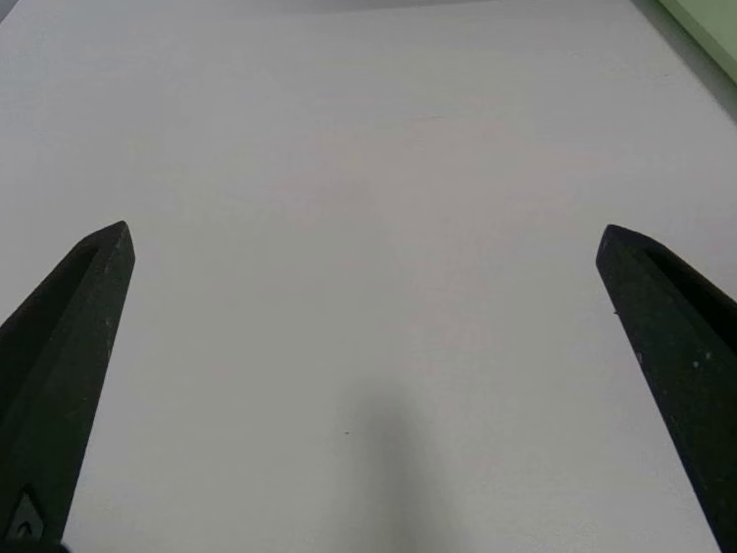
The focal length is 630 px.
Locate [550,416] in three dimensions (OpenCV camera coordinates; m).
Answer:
(0.056, 0.043, 0.202)

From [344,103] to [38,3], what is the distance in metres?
0.279

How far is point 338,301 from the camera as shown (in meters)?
0.236

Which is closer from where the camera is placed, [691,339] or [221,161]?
[691,339]

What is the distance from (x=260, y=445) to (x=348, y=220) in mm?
106

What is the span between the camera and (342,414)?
20.4 cm

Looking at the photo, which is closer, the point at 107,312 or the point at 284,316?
the point at 107,312

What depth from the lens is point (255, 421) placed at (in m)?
0.203

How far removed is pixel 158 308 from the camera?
0.236 meters

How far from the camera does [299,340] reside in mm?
224

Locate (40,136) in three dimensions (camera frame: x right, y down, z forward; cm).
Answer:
(-17.4, -7.4, 31.9)

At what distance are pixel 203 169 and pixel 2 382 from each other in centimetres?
23.1

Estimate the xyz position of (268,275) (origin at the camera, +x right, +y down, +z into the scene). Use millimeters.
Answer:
(-40, -1, 246)

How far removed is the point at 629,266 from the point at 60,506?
3.86 inches

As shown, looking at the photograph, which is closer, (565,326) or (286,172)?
(565,326)

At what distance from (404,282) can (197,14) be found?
0.916 feet

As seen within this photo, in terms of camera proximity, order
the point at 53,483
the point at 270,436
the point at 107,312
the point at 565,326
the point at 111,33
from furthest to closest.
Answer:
the point at 111,33, the point at 565,326, the point at 270,436, the point at 107,312, the point at 53,483

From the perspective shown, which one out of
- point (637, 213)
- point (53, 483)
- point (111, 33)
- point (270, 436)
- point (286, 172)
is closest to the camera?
point (53, 483)

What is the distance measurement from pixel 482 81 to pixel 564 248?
0.412 ft

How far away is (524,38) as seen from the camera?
14.47 inches

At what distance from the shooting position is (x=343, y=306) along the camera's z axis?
0.769 ft

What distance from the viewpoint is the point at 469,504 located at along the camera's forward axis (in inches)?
7.22

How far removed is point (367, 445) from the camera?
0.196 metres
